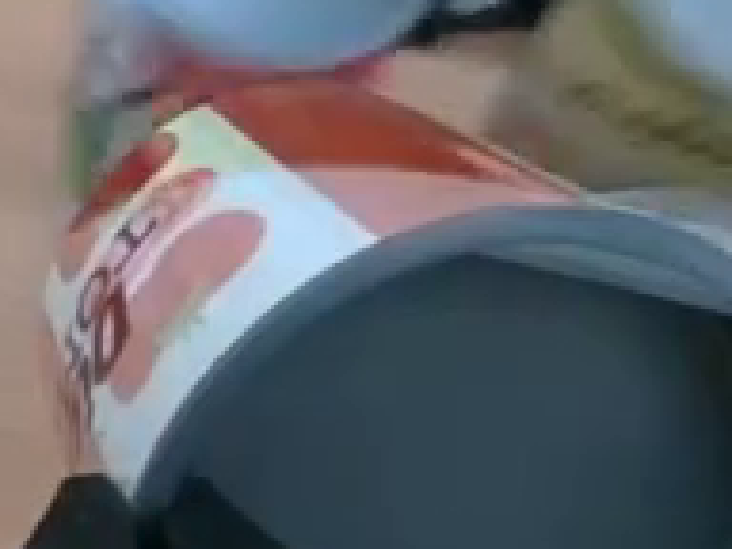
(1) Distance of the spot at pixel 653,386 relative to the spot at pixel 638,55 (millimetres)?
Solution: 131
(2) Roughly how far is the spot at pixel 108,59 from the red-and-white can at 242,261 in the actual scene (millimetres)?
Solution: 152
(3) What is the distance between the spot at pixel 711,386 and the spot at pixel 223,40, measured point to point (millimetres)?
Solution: 134
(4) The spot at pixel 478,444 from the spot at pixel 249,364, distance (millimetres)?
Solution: 32
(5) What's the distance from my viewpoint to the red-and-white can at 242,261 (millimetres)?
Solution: 103
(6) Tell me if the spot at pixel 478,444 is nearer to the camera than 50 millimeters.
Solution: No.
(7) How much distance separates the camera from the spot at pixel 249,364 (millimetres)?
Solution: 95
